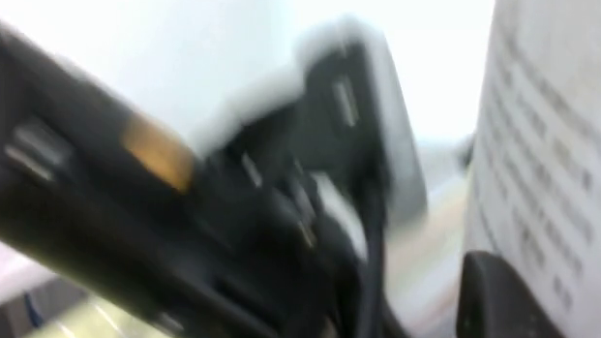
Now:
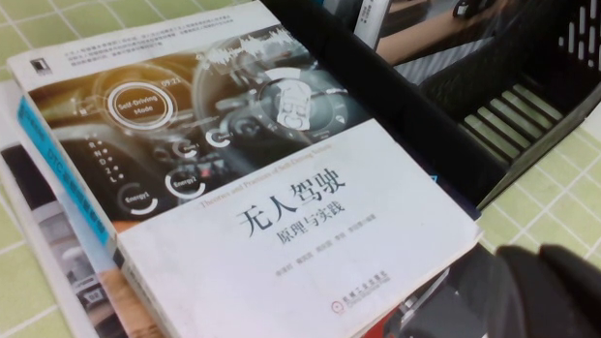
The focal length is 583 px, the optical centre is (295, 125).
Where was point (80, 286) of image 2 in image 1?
out of view
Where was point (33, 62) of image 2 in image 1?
out of view
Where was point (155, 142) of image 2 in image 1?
out of view
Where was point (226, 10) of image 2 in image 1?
out of view
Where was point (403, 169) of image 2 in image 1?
out of view
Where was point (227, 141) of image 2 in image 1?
out of view
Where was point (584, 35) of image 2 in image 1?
out of view
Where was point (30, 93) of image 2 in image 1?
out of view
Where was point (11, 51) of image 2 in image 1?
out of view
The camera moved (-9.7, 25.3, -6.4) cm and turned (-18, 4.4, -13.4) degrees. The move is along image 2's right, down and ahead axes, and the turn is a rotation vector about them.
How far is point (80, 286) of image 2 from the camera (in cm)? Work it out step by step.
In image 1: out of view, so can't triangulate
Estimated depth ≈ 34.1 cm
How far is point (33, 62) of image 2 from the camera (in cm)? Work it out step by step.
In image 1: out of view, so can't triangulate
Estimated depth ≈ 35.2 cm
